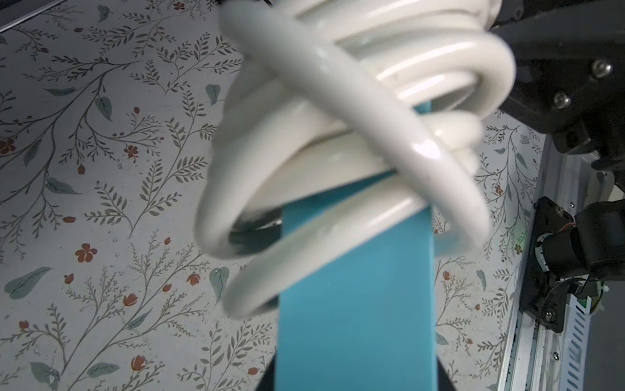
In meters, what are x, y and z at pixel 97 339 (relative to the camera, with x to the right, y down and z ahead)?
(-0.189, 0.118, 0.328)

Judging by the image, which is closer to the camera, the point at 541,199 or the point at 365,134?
the point at 365,134

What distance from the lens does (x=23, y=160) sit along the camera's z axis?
36.0cm

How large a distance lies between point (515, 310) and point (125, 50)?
24.06 inches

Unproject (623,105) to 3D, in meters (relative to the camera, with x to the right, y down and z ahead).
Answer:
(0.123, -0.033, 0.112)

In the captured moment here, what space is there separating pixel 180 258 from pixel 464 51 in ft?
1.175

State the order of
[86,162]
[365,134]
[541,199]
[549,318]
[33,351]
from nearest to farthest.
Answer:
[365,134] < [33,351] < [86,162] < [549,318] < [541,199]

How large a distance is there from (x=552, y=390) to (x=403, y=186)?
0.524m

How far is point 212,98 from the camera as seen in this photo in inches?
17.06

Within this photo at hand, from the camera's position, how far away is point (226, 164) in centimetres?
6.3

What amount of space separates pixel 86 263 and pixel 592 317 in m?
0.667

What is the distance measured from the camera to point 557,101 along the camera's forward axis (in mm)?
121

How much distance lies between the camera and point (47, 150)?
0.368 meters

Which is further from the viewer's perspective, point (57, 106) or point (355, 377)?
point (57, 106)

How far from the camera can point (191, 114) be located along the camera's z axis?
1.379 feet

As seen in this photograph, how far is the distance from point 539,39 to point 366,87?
0.289 ft

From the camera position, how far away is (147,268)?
355 mm

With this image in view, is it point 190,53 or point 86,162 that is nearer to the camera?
point 86,162

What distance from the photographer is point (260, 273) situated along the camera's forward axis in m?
0.067

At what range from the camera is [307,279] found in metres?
0.066

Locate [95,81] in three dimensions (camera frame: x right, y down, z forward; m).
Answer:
(-0.249, -0.127, 0.404)

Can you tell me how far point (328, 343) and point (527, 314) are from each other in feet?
1.651

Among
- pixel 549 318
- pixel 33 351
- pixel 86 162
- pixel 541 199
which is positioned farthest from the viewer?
pixel 541 199
